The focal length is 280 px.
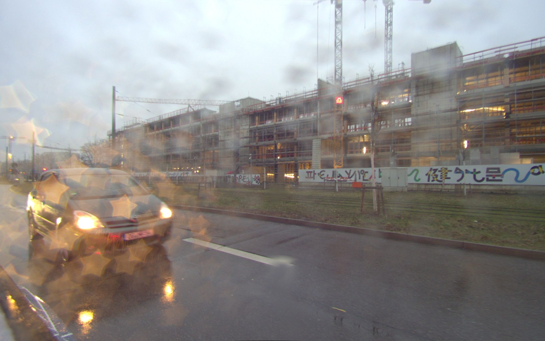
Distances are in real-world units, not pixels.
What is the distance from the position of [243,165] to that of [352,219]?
58.1 metres

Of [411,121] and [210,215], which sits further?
[411,121]

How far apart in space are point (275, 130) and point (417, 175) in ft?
104

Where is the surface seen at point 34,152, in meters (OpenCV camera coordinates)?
(-44.19, -3.06, 53.53)

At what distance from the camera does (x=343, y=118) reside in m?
49.5

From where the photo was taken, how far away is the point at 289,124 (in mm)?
56555

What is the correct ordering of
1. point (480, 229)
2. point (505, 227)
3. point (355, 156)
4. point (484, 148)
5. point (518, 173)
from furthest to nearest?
point (355, 156)
point (484, 148)
point (518, 173)
point (505, 227)
point (480, 229)

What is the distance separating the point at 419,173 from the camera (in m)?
34.8

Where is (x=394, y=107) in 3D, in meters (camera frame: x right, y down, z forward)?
(4.37, -2.09, 9.80)

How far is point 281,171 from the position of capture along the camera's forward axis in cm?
6113

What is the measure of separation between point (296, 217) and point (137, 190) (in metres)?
5.00

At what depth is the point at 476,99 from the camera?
38.5 metres

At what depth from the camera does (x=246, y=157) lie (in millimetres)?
64605

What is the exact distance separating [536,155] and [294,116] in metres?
36.2

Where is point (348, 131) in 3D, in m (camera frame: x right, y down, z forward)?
(13.82, -6.29, 48.97)

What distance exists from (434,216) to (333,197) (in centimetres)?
1206

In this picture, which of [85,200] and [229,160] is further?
[229,160]

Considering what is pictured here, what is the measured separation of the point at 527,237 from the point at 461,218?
4.20m

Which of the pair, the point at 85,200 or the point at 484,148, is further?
the point at 484,148

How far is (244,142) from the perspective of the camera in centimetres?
6642

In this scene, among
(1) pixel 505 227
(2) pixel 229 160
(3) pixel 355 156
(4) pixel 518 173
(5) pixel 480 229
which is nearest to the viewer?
(5) pixel 480 229

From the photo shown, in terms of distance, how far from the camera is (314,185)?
44.9m

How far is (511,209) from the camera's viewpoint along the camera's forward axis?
43.8 ft
